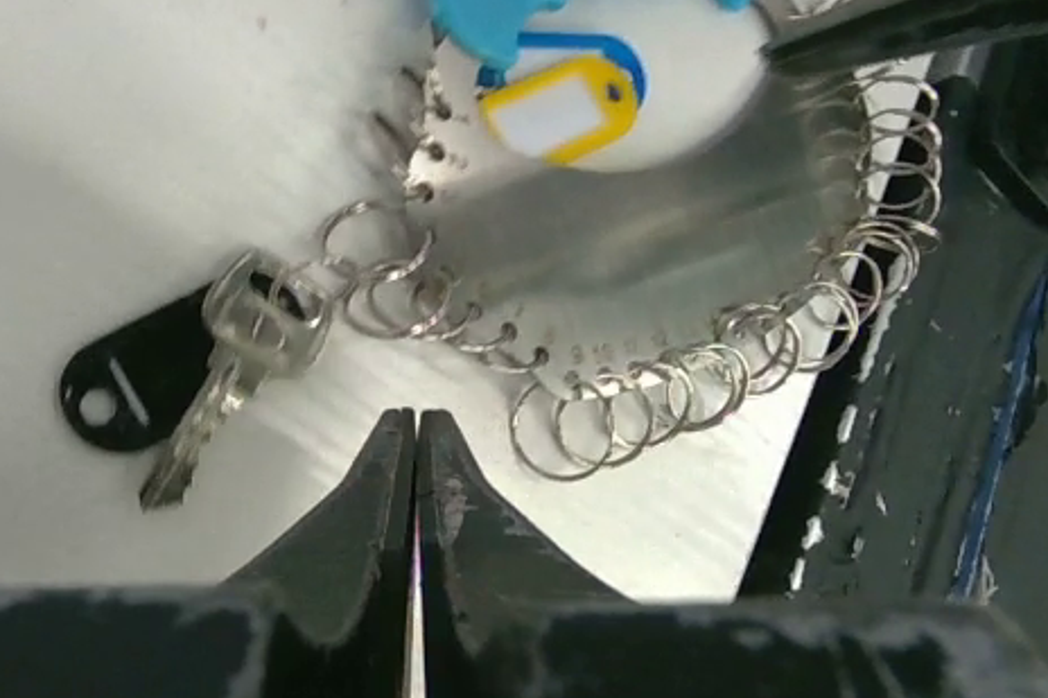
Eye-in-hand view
Query: Where the black-tagged key is the reference, is the yellow tag right or left of it in the photo?
Result: right
Query: Say whether the black-tagged key appears up or down from the yellow tag in the image.
Result: down
Query: Is the measured width of the black-tagged key below 5 cm?
Result: yes
